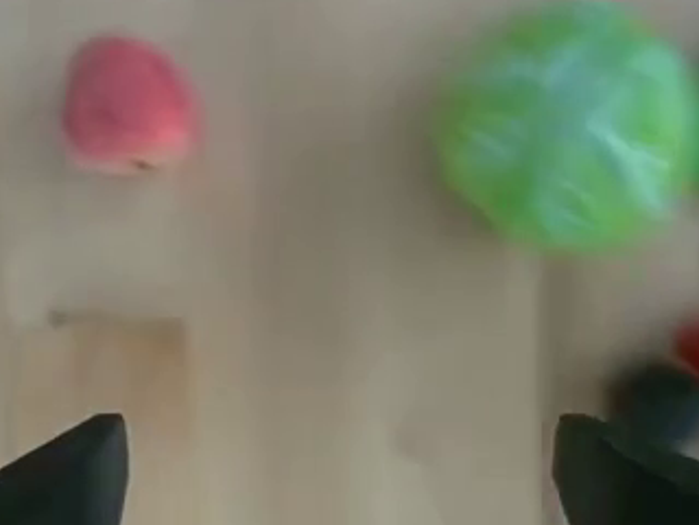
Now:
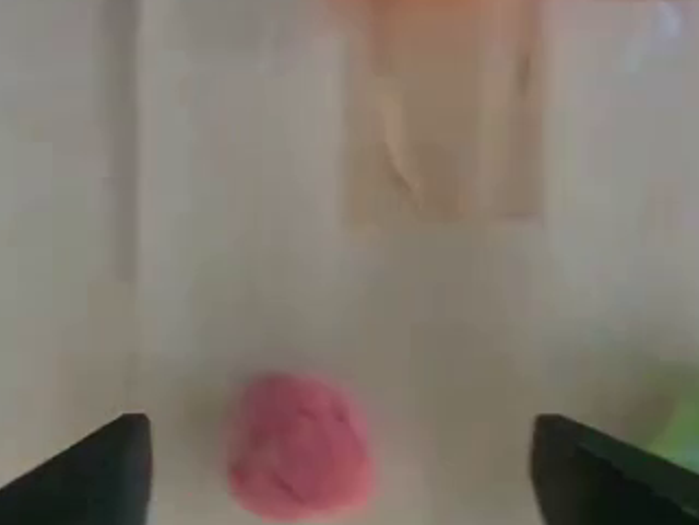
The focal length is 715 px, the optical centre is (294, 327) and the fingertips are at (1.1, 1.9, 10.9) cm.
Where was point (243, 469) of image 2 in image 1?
[73, 114]
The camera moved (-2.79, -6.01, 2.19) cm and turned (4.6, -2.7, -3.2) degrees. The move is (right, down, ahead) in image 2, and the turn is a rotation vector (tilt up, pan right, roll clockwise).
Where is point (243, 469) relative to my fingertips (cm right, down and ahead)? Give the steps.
In image 1: (73, 114)
Lens distortion: small
With the camera's turn undone = (73, 114) rotated by (-4.6, 2.7, 3.2) degrees = (124, 167)
Disparity in y = 167 - 469 = -302 px
Pixels from centre = 167 - 327 = -160 px
Depth = (focal length * move down - pixels from centre * move ahead) / disparity = (715 * (-6.01) - (-160) * 2.19) / (-302) = (-4297.15 - (-350.4)) / (-302) = -3946.75 / (-302) = 13.1 cm
Right of the camera = (x - centre x) * depth / focal length = (243 - 294) * 13.1 / 715 = -0.9 cm
Down from the camera = (y - centre y) * depth / focal length = (469 - 327) * 13.1 / 715 = 2.6 cm
Offset = (right, down, depth) - fingertips = (-0.9, 2.6, 13.1) - (1.1, 1.9, 10.9) = (-2.0, 0.7, 2.2) cm
If I closed now, would that point be between the fingertips? no
